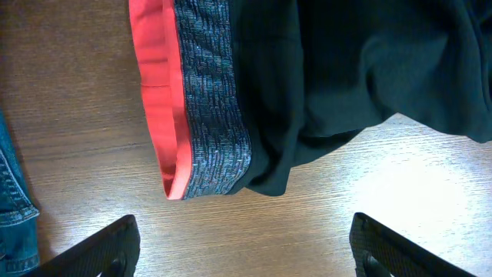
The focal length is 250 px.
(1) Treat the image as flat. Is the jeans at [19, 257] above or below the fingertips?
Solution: below
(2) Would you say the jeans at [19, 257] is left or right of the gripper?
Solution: left
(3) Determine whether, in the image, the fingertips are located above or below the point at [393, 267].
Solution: above
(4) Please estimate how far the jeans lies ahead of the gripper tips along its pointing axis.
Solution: 8.2 cm
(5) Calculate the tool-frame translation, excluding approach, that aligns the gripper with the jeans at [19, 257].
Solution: 20.4 cm to the left and 12.1 cm down
